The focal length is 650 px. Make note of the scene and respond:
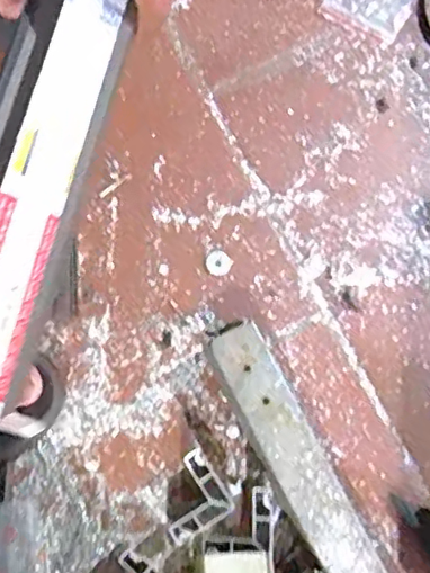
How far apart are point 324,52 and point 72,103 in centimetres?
27.0

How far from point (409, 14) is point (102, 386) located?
1.375 feet

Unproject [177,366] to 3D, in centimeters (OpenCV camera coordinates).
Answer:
(-3.1, 6.4, 51.7)

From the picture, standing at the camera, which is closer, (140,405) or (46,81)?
(46,81)

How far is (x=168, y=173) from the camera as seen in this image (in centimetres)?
55.1

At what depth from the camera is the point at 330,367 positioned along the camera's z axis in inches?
21.05

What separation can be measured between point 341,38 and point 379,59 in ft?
0.12

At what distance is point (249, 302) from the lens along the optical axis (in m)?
0.54

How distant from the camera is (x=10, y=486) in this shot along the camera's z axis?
47.6cm

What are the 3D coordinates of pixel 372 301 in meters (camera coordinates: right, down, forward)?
(0.125, 0.013, 0.552)

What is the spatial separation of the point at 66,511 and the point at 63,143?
0.27 m

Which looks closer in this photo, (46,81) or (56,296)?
(46,81)

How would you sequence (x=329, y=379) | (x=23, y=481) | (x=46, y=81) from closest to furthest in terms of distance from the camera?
(x=46, y=81), (x=23, y=481), (x=329, y=379)

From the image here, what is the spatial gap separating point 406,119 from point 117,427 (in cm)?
35.6

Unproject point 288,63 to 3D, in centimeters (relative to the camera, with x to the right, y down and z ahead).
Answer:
(6.1, -19.2, 58.9)

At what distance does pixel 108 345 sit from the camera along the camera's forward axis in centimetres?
51.5

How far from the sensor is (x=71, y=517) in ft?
1.57

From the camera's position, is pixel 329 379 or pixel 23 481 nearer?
pixel 23 481

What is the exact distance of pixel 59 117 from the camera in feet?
1.33

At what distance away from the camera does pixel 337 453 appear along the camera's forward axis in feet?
1.70

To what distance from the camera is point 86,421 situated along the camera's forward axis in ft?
1.63

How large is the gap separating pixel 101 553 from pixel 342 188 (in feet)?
1.16

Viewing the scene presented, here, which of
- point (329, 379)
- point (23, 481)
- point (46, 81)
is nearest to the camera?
point (46, 81)
